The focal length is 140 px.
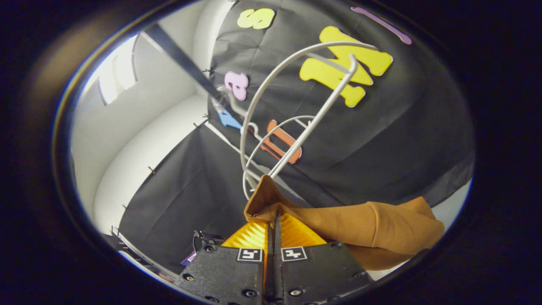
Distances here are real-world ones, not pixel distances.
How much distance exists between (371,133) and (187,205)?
1.383m

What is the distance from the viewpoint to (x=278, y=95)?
0.630 m

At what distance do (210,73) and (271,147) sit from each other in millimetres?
816

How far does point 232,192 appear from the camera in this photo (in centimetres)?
112.5

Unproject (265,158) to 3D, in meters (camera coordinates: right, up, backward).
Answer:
(-0.050, -0.026, -1.064)

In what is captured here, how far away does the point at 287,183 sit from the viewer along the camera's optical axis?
103.5cm

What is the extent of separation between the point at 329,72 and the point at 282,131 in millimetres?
469

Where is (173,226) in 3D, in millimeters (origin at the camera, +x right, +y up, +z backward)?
(-847, -691, -777)

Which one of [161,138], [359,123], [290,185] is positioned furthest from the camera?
[161,138]

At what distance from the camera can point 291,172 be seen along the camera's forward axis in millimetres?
935

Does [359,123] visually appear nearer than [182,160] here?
Yes

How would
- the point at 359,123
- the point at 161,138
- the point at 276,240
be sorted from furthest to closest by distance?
the point at 161,138 > the point at 359,123 > the point at 276,240

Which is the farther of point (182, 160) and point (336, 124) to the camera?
point (182, 160)

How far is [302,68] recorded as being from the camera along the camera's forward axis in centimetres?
46.1

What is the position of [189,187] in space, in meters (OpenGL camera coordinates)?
(-0.726, -0.313, -1.019)

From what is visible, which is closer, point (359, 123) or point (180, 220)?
point (359, 123)

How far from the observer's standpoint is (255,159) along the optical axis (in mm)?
1161

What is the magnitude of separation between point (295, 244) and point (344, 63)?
59.3cm

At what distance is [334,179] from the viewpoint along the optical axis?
28.74 inches

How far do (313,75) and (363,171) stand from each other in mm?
569

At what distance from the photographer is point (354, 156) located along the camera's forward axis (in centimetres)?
57.3

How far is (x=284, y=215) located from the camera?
0.125 m

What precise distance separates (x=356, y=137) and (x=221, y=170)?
3.434 feet
